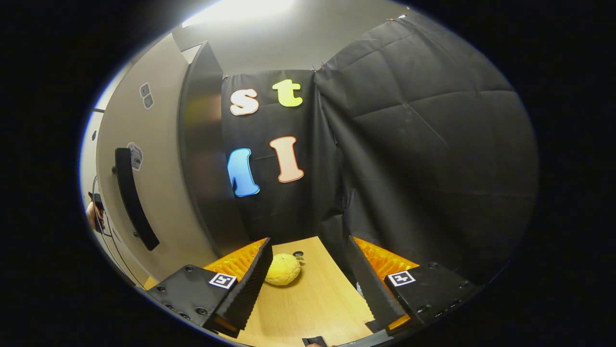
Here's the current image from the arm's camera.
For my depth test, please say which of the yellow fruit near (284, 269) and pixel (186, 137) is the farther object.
yellow fruit near (284, 269)
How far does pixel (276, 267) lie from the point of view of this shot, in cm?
46.4
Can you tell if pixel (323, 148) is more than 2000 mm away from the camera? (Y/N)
N
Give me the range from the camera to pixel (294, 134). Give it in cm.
93.8
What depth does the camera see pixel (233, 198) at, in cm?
57.8
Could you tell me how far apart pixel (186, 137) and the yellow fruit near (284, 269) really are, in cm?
55.7
